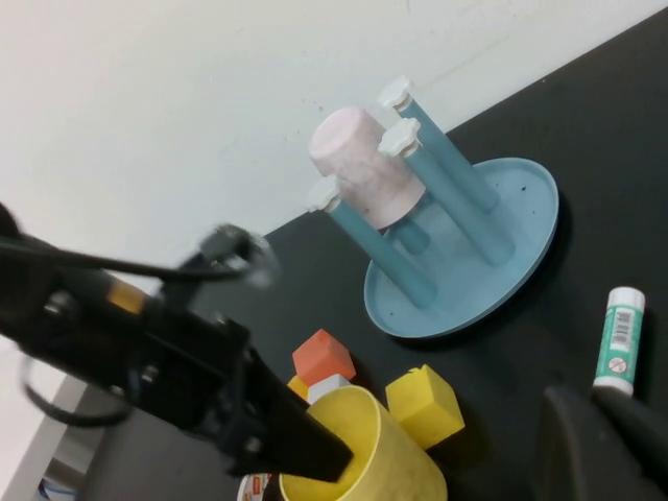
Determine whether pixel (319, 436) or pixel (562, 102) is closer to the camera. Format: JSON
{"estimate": "pixel (319, 436)"}

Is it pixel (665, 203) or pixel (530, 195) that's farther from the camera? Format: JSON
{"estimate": "pixel (530, 195)"}

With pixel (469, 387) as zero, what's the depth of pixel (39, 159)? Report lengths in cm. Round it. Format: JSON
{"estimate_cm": 40}

